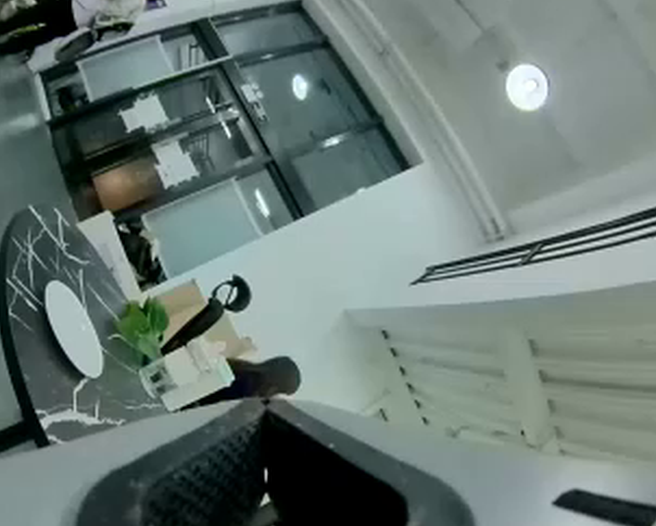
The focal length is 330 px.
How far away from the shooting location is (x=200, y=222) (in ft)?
11.894

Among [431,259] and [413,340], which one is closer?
[413,340]

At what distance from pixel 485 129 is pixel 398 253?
2085mm

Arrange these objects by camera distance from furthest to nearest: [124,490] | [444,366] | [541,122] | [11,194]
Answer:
[541,122], [444,366], [11,194], [124,490]

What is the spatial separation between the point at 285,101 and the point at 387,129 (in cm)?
157.5

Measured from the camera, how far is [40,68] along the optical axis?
2.847 meters

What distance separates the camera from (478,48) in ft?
12.019

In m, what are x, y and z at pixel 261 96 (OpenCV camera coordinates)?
(-0.856, -2.303, 4.129)

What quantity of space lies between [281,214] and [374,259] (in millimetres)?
1265

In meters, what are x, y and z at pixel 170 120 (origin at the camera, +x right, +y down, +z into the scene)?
(-1.971, -1.838, 3.637)

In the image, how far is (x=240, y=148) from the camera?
392.7 centimetres

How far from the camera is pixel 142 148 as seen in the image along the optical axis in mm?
3467

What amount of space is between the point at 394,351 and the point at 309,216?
6.050 ft

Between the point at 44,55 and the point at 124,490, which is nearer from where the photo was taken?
the point at 124,490

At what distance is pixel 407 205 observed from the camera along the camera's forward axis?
4.206 metres

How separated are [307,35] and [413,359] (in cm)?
492.3

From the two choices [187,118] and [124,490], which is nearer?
[124,490]

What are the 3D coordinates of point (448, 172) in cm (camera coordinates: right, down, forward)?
(171.8, -124.0, 451.2)

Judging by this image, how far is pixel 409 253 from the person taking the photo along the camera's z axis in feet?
13.500

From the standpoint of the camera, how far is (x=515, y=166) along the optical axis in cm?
404.6

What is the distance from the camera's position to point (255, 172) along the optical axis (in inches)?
155.94

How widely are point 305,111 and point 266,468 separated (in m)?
4.761

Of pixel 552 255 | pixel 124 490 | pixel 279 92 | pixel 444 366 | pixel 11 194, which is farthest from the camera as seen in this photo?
pixel 279 92
